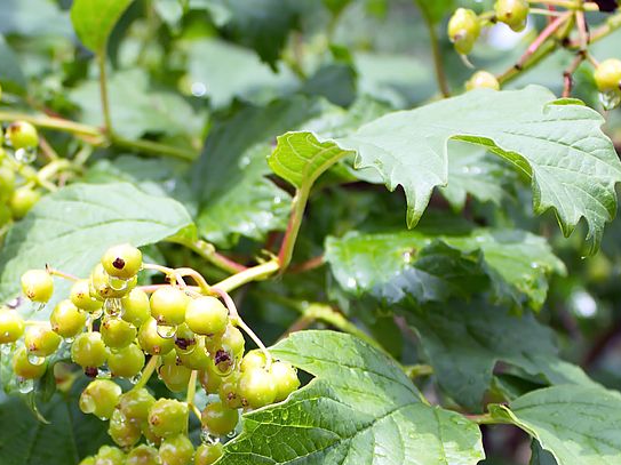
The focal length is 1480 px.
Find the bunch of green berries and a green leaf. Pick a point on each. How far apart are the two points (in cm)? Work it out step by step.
Bunch of green berries: at (138, 354), depth ≈ 32.0 cm
Green leaf: at (493, 127), depth ≈ 32.6 cm
Gap in the image plane ≈ 9.2 cm
Depth gap = 32.6 - 32.0 = 0.6 cm
Total distance = √(gap in the image plane² + depth gap²) = √(9.2² + 0.6²) = 9.2 cm
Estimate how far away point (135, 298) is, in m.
0.311
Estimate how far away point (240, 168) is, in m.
0.400
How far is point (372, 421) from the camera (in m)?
0.323
